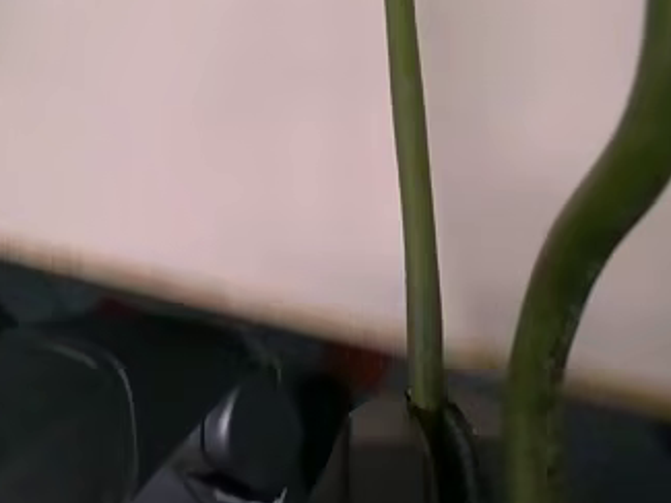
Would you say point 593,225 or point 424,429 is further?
point 424,429

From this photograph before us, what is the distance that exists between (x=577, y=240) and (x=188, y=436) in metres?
0.39

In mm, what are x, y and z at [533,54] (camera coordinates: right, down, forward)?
(28, -28, 118)

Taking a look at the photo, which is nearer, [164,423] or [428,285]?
[428,285]

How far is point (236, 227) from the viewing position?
0.420ft

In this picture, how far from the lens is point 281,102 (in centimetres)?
12.9

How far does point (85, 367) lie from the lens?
354 millimetres

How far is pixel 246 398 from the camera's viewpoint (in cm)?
48.5

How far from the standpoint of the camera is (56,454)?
0.32 metres

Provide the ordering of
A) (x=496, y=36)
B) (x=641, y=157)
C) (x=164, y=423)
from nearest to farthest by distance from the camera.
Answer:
(x=641, y=157) → (x=496, y=36) → (x=164, y=423)

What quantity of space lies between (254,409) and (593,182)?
0.45 m

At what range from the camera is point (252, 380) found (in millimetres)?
490

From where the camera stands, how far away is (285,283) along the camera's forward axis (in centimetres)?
12.4

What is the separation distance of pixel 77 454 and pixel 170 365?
0.09m

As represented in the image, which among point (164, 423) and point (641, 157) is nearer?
point (641, 157)

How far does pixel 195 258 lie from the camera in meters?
0.13

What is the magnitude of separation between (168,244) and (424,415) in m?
0.06

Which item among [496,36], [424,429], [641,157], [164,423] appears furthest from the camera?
[164,423]

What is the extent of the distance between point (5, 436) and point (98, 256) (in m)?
0.20

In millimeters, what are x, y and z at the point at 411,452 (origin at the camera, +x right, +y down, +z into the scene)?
(7, 19, 75)

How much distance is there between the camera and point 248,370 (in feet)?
1.60

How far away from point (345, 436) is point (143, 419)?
0.31 meters

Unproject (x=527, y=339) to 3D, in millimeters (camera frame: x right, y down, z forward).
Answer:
(14, 6, 59)
